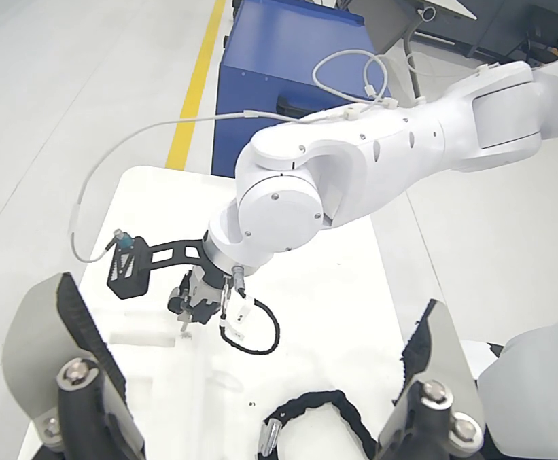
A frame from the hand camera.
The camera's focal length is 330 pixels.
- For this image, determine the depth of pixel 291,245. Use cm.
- 30.6 cm.
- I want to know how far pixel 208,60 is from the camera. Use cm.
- 259.5 cm.
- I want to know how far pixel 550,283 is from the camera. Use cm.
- 184.8 cm.
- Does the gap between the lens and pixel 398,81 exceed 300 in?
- Nope.
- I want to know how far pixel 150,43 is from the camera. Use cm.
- 259.1 cm.
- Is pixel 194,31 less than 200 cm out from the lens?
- Nope.
